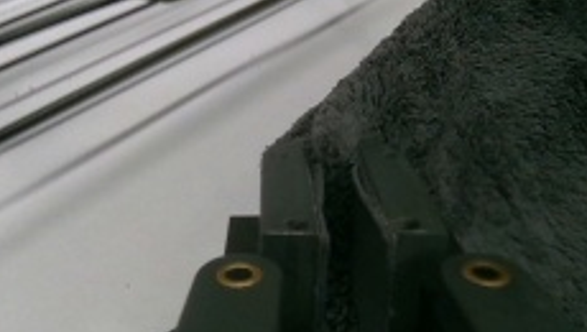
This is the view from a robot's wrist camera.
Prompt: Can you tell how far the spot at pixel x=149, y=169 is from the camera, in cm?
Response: 20.4cm.

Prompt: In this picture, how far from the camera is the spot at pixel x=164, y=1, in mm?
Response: 256mm from the camera.

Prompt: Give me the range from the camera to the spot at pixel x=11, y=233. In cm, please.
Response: Depth: 18.0cm.

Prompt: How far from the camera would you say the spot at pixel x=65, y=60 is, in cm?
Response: About 22.6cm from the camera.

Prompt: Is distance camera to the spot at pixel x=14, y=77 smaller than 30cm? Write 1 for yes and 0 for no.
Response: 1

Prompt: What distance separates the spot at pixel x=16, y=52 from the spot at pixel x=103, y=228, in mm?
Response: Looks like 91mm.

